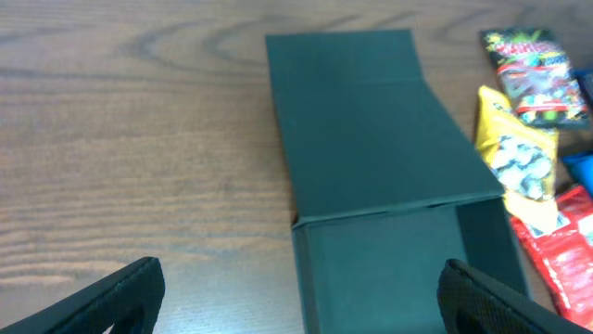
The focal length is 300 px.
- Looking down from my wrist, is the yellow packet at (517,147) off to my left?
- no
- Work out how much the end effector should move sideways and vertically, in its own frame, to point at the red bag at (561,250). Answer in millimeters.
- right: 294 millimeters; down: 158 millimeters
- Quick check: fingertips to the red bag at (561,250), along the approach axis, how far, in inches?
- 7.5 inches
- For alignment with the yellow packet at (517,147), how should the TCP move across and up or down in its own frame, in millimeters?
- right: 257 millimeters; down: 62 millimeters
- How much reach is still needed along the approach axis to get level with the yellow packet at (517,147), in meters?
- 0.255 meters
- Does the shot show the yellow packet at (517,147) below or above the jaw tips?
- above
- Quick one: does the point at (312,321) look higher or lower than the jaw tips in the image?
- lower
